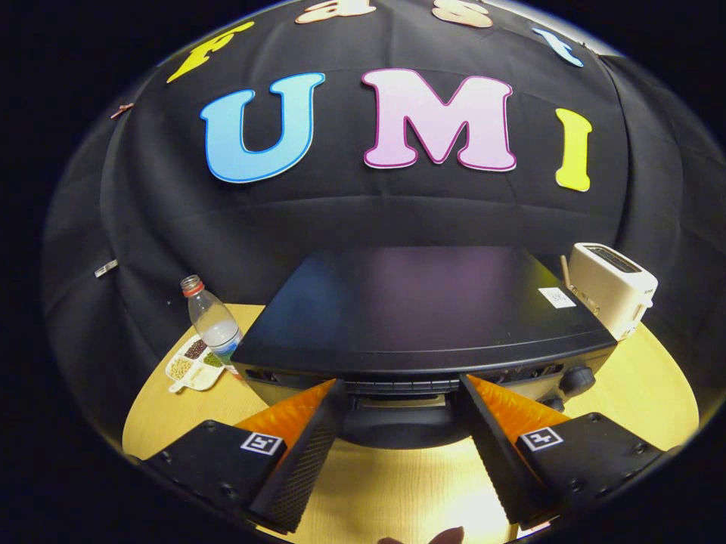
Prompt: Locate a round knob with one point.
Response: x=578, y=378

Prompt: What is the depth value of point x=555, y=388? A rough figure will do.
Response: approximately 150 mm

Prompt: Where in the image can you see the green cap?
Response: no green cap in this image

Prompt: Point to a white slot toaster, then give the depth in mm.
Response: x=612, y=288, 262 mm

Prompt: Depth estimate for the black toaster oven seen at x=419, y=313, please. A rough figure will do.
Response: approximately 196 mm

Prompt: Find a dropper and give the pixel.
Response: not visible

